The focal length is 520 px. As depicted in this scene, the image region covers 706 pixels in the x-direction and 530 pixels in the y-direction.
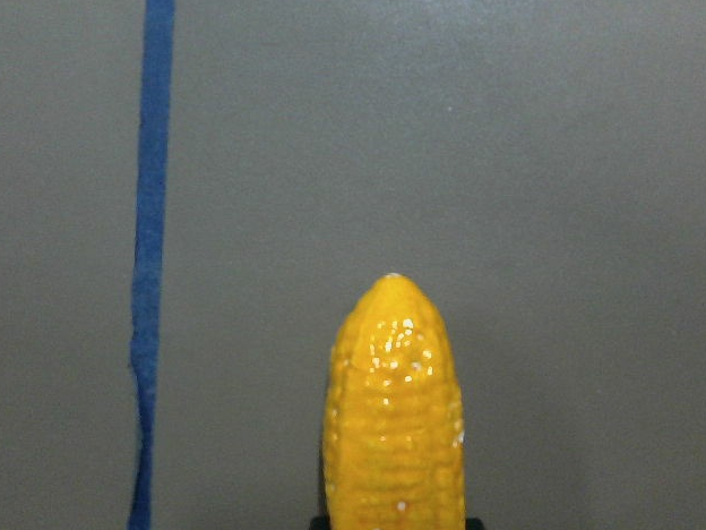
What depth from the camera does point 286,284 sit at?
0.569 feet

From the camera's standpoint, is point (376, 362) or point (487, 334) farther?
point (487, 334)

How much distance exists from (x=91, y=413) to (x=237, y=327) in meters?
0.06

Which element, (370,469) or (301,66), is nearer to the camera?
(370,469)

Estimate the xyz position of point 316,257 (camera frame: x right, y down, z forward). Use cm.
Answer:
(-1.2, -0.2, 17.3)

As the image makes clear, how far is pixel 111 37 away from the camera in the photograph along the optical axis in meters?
0.17

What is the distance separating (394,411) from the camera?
13.2 cm

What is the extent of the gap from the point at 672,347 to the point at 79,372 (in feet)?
0.64

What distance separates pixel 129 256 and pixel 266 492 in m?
0.09

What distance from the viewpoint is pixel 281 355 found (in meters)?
0.17

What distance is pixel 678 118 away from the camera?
6.54 inches

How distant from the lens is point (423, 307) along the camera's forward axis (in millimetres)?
144

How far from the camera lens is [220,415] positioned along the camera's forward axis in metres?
0.18

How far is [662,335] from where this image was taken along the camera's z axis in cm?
16.8

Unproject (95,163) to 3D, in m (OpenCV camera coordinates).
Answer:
(-0.086, -0.034, 0.175)

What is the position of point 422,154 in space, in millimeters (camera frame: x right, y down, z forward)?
(23, -36, 170)

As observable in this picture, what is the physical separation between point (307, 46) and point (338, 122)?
0.087ft

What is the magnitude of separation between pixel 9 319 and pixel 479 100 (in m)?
0.17

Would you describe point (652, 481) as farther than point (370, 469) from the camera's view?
Yes

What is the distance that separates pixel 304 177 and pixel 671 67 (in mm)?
122

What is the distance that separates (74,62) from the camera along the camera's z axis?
174 mm
